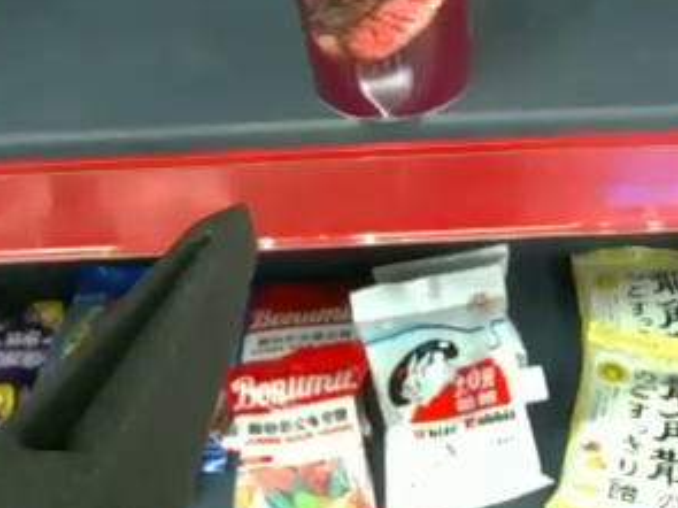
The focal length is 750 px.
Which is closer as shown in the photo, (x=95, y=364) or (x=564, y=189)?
(x=95, y=364)

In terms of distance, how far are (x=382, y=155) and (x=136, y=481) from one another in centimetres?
21.7

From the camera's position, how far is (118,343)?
0.315 ft

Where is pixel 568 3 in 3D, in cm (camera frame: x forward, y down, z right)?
(34.8, -11.9, 10.9)

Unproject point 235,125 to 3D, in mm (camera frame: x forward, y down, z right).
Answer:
(310, -50, -38)

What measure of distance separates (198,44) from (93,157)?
8.0 centimetres

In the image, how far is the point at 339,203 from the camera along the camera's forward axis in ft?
0.991

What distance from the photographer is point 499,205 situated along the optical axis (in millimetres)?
294

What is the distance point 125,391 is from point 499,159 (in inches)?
8.63

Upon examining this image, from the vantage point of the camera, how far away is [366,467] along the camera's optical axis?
64.4 centimetres

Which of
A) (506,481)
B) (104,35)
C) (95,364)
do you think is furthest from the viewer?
(506,481)

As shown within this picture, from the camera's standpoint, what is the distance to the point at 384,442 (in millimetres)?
654

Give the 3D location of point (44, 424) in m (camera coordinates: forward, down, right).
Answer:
(0.086, 0.018, -0.029)

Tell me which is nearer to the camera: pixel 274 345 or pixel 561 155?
pixel 561 155

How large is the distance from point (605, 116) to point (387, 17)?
0.302 ft

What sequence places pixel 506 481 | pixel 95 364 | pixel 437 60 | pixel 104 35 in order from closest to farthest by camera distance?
pixel 95 364, pixel 437 60, pixel 104 35, pixel 506 481

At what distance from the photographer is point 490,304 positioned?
693 mm

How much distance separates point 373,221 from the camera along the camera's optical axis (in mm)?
304

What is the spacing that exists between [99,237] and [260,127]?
0.078 metres

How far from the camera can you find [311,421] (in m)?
0.662

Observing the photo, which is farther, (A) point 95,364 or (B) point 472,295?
(B) point 472,295

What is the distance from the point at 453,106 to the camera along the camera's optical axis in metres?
0.296

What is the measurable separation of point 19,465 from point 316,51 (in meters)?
0.230
